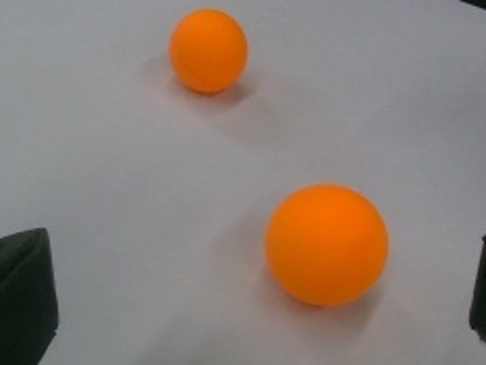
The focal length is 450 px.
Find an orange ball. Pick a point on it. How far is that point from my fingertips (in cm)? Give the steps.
Where the fingertips would meet: pixel (254, 247), depth ~ 11.4 cm
Orange ball: pixel (327, 229), depth ~ 13.4 cm
Ahead = object depth - fingertip depth = 13.4 - 11.4 = 2.0 cm
Right of the fingertips ~ 2.3 cm
Down from the fingertips ~ -0.4 cm
Straight-line distance = sqrt(ahead**2 + right**2 + down**2) = sqrt(2.0**2 + 2.3**2 + (-0.4)**2) = 3.1 cm
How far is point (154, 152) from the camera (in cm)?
20.2
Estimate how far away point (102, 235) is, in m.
0.168
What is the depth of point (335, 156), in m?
0.216
